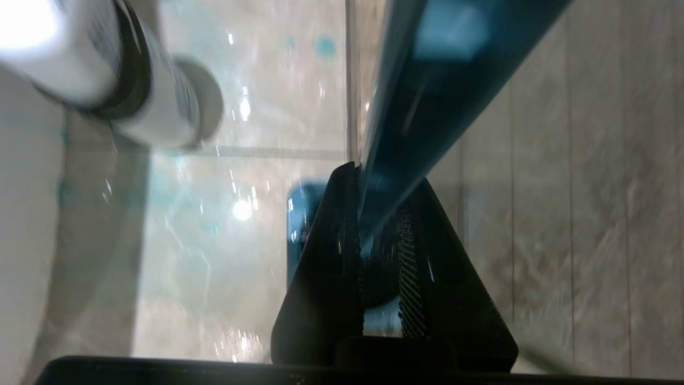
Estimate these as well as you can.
the surface at (47,195) distance from lens (m): 0.336
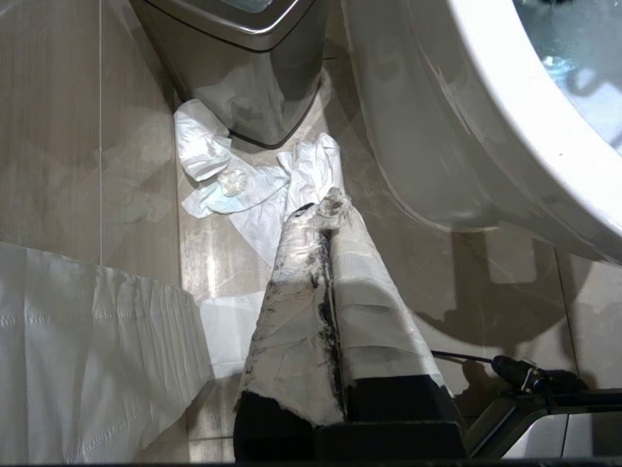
the surface at (443,307) distance from lens (m): 0.700
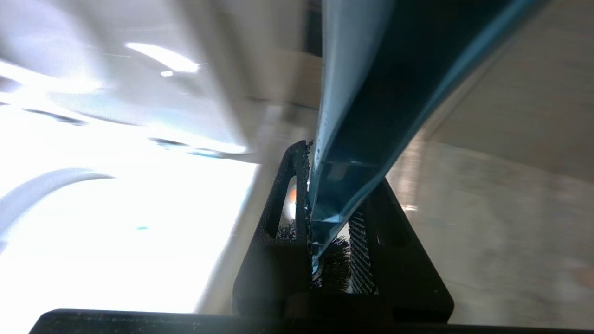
the surface at (585,218) distance from lens (m): 0.743
